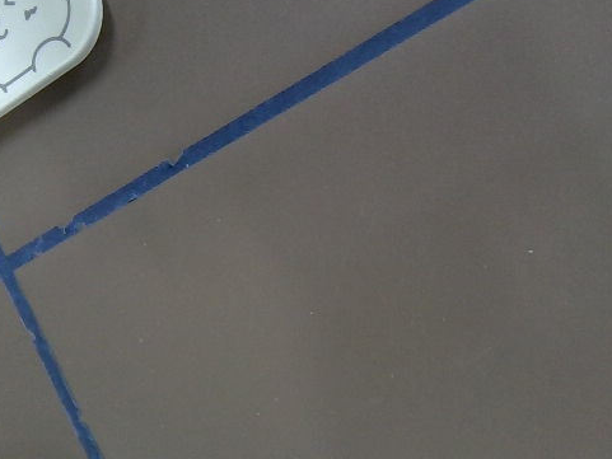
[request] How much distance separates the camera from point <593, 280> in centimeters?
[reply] 27.8 cm
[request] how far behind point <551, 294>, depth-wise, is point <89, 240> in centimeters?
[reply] 6.3 cm
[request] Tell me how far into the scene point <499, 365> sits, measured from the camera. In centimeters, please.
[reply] 29.3 cm
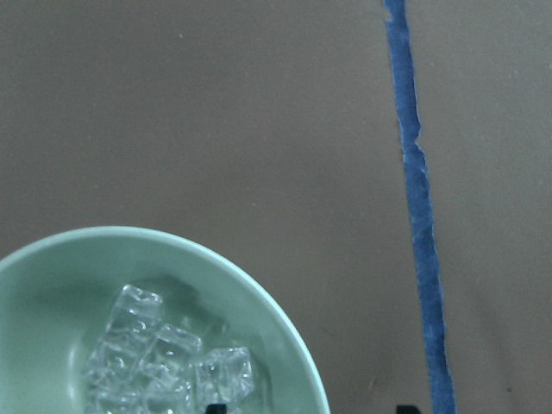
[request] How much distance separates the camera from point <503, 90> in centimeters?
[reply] 17.4 cm
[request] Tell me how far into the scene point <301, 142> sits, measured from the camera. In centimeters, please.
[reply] 17.9 cm
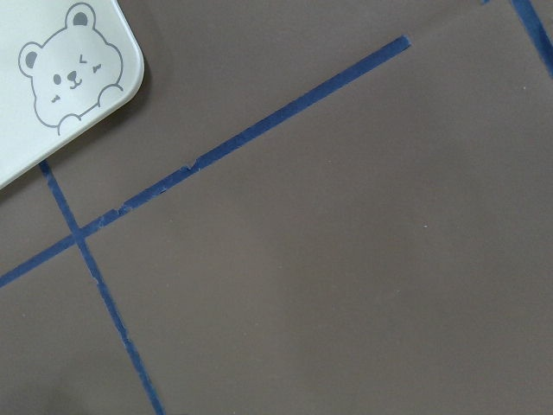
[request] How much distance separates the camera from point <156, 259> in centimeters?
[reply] 35.2 cm
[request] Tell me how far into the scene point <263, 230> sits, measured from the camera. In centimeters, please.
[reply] 32.5 cm
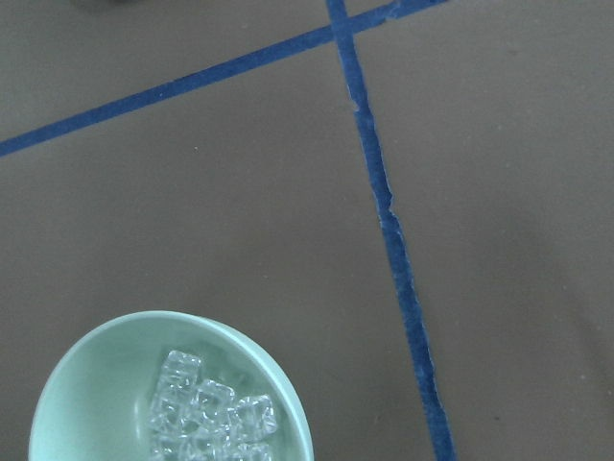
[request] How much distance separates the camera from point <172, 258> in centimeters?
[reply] 26.1 cm
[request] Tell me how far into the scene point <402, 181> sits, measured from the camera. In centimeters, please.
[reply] 23.2 cm
